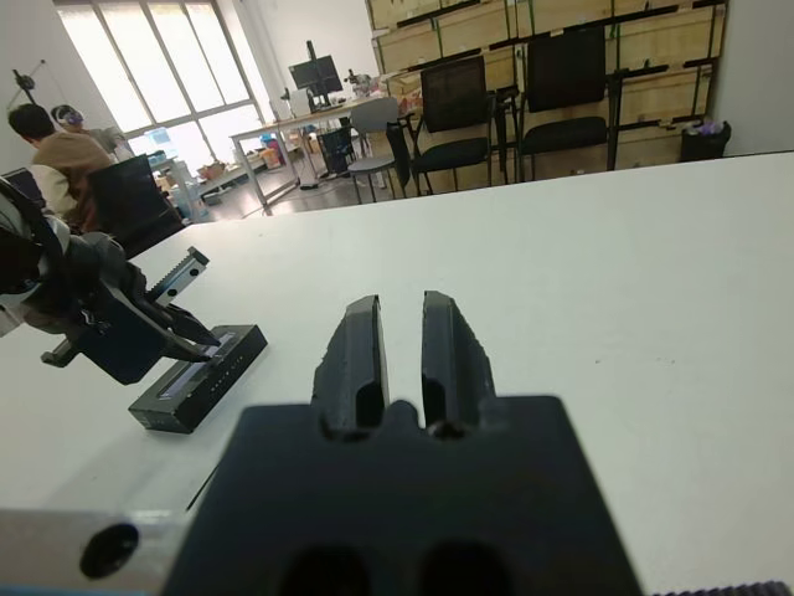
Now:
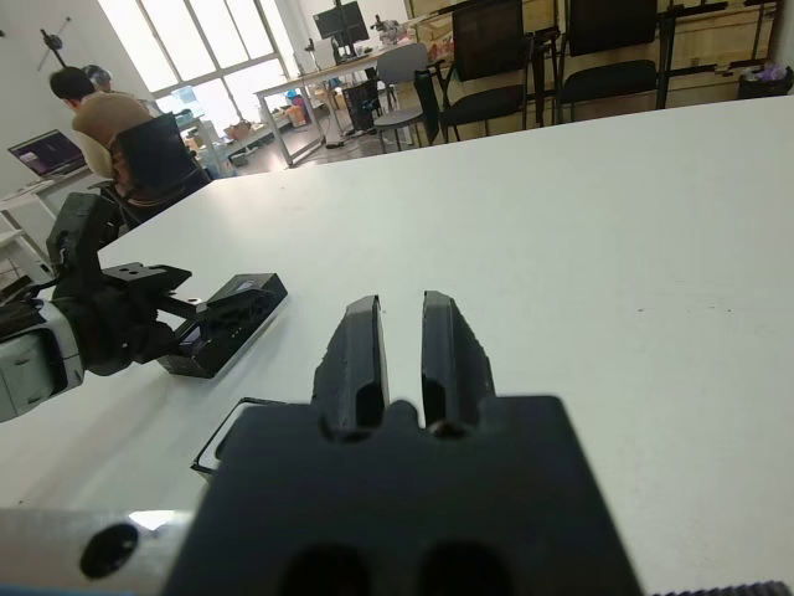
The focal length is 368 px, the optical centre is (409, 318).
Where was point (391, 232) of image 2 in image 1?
[368, 283]
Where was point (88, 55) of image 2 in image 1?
[61, 96]
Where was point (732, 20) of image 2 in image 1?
[673, 81]
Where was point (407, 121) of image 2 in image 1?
[380, 167]
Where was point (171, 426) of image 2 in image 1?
[150, 485]
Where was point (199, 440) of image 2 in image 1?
[179, 499]
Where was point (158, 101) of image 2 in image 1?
[130, 141]
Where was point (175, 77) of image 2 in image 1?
[149, 119]
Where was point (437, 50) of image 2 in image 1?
[407, 103]
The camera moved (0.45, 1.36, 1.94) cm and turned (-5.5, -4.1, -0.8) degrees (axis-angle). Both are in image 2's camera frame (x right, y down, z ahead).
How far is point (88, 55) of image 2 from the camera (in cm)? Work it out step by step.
Match in image 1: (61, 96)
Lens distortion: too large to triangulate
Depth ≈ 300.7 cm
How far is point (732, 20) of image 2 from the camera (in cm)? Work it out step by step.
Match in image 1: (673, 81)
Lens distortion: too large to triangulate
Depth ≈ 187.0 cm
